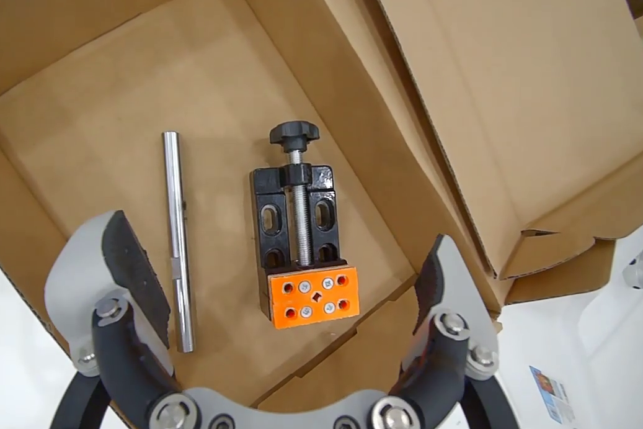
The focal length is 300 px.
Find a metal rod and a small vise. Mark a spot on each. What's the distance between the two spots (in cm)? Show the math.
Metal rod: at (178, 242), depth: about 20.9 cm
Small vise: at (302, 254), depth: about 19.9 cm
Difference across the image: about 8.7 cm
Depth difference = 20.9 - 19.9 = 1.0 cm
Total distance = sqrt(difference across the image^2 + depth difference^2) = sqrt(8.7^2 + 1.0^2) = 8.8 cm
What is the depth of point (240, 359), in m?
0.223
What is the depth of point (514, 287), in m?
0.199
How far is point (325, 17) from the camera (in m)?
0.173
